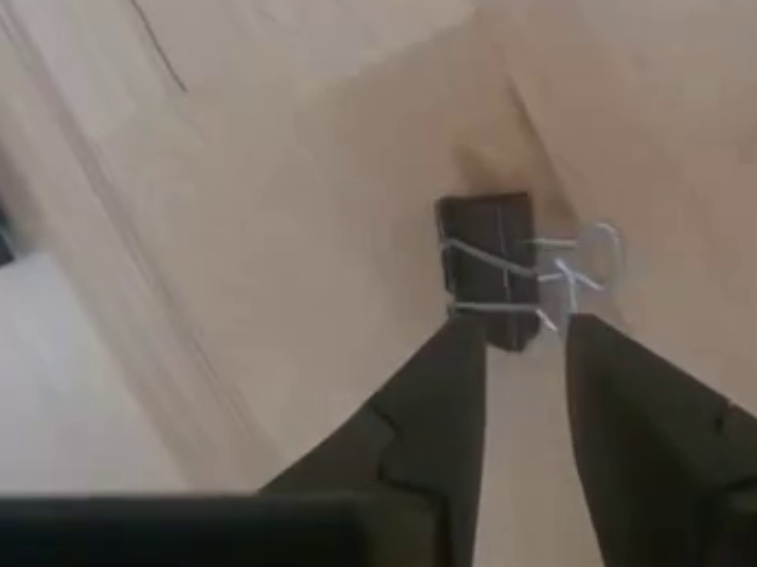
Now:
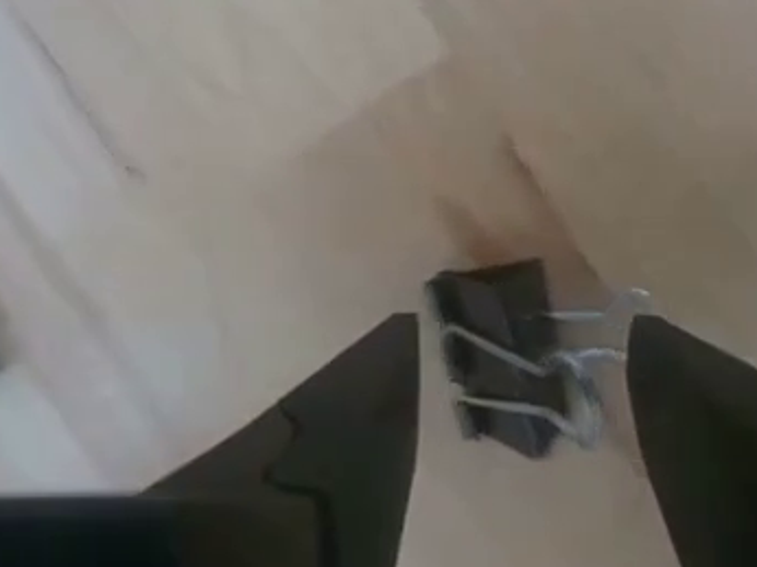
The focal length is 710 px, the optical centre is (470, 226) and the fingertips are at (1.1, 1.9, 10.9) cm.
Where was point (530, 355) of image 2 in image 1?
[519, 262]
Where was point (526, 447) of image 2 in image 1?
[507, 343]
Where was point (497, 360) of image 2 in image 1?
[490, 267]
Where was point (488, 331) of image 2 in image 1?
[484, 244]
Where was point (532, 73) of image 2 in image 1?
[540, 39]
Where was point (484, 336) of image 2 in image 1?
[480, 247]
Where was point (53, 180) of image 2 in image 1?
[102, 83]
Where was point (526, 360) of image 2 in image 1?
[515, 264]
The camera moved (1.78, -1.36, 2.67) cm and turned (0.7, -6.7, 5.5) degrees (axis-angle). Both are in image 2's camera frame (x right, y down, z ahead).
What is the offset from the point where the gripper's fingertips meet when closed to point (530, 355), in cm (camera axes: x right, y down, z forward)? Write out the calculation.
Match in image 1: (519, 262)
Lens distortion: small
Corrected for the turn = (519, 262) rotated by (-0.7, 6.7, -5.5) degrees = (607, 262)
Shift in y = 262 - 355 = -93 px
Pixels from centre = 262 - 226 = 36 px
Depth = (focal length × move down - pixels from centre × move ahead) / shift = (710 × (-1.36) - 36 × 2.67) / (-93) = (-965.6 - 96.12) / (-93) = -1061.72 / (-93) = 11.4 cm
Right of the camera = (x - centre x) × depth / focal length = (530 - 470) × 11.4 / 710 = 1.0 cm
Down from the camera = (y - centre y) × depth / focal length = (355 - 226) × 11.4 / 710 = 2.1 cm
Offset = (right, down, depth) - fingertips = (1.0, 2.1, 11.4) - (1.1, 1.9, 10.9) = (-0.1, 0.2, 0.5) cm
Between the fingers? yes
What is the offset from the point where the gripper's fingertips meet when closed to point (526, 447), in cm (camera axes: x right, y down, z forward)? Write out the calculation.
Match in image 1: (507, 343)
Lens distortion: small
Corrected for the turn = (507, 343) rotated by (-0.7, 6.7, -5.5) degrees = (603, 345)
Shift in y = 345 - 447 = -102 px
Pixels from centre = 345 - 226 = 119 px
Depth = (focal length × move down - pixels from centre × move ahead) / shift = (710 × (-1.36) - 119 × 2.67) / (-102) = (-965.6 - 317.73) / (-102) = -1283.33 / (-102) = 12.6 cm
Right of the camera = (x - centre x) × depth / focal length = (526 - 470) × 12.6 / 710 = 1.0 cm
Down from the camera = (y - centre y) × depth / focal length = (447 - 226) × 12.6 / 710 = 3.9 cm
Offset = (right, down, depth) - fingertips = (1.0, 3.9, 12.6) - (1.1, 1.9, 10.9) = (-0.1, 2.0, 1.7) cm
Between the fingers? no
